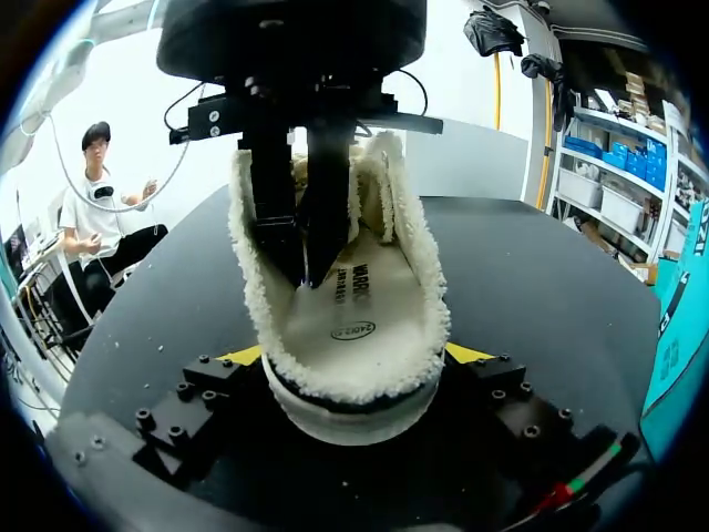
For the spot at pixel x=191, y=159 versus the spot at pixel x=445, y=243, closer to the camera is the spot at pixel x=445, y=243.
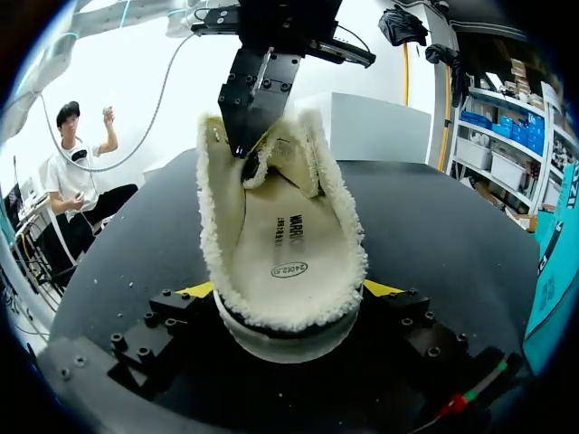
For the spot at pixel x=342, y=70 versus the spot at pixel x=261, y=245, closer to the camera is the spot at pixel x=261, y=245.
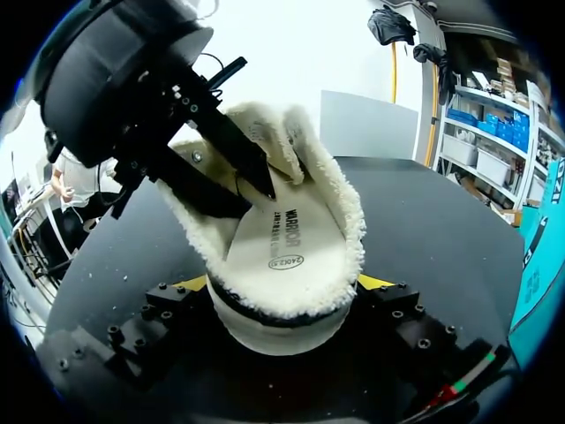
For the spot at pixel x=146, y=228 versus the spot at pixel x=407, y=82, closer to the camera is the spot at pixel x=146, y=228.
